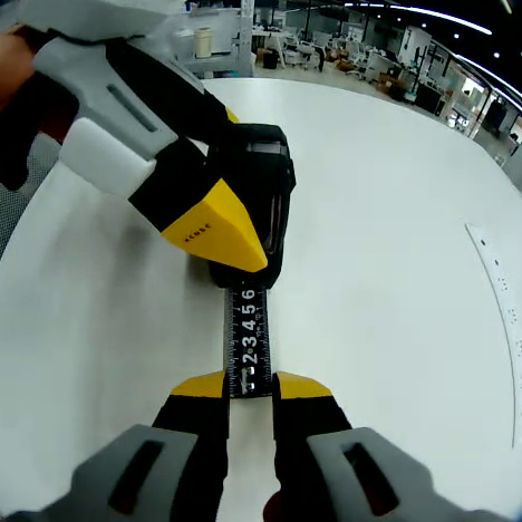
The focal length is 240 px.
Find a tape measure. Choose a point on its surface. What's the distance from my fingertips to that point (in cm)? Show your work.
Where the fingertips would meet: at (261, 370), depth ≈ 12.5 cm
Tape measure: at (248, 368), depth ≈ 11.3 cm
Ahead = object depth - fingertip depth = 11.3 - 12.5 = -1.2 cm
Right of the fingertips ≈ -0.7 cm
Down from the fingertips ≈ -0.7 cm
Total distance = √(ahead² + right² + down²) = √((-1.2)² + (-0.7)² + (-0.7)²) = 1.6 cm
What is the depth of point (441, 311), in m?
0.151
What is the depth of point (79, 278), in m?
0.152
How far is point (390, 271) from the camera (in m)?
0.169
